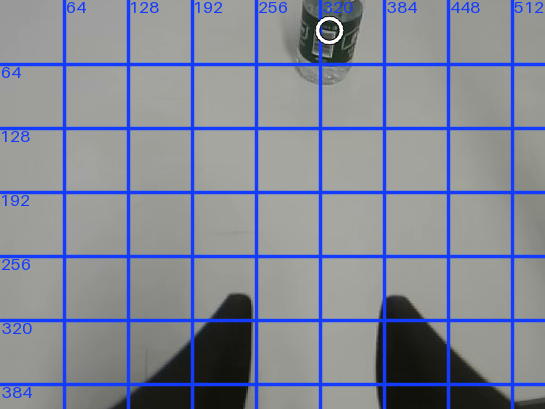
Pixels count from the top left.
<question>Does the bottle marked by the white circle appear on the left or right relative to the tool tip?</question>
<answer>right</answer>
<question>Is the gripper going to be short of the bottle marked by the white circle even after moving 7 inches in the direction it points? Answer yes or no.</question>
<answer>yes</answer>
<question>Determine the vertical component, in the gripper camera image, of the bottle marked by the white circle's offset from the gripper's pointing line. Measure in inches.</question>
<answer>1.7 inches up</answer>
